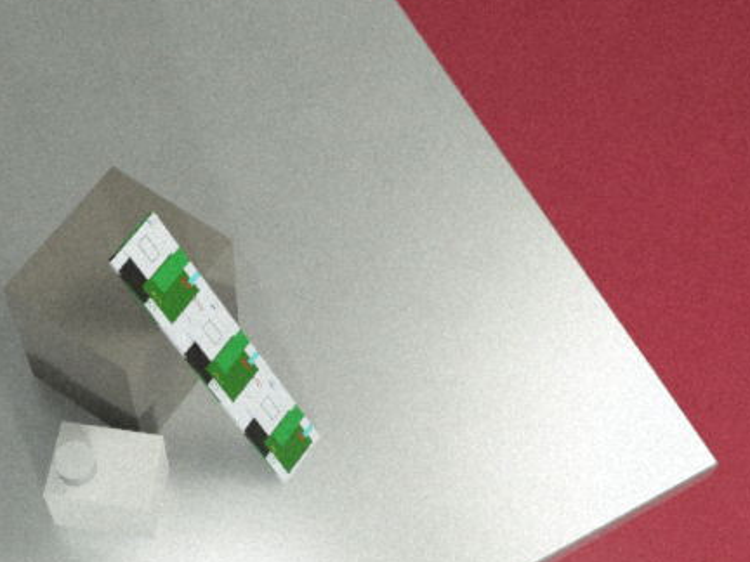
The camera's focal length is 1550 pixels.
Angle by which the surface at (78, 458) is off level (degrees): 0 degrees
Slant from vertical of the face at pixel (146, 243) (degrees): 34 degrees
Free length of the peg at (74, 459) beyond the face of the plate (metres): 0.015 meters
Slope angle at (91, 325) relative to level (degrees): 0 degrees
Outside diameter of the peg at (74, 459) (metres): 0.027 meters
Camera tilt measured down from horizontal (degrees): 63 degrees
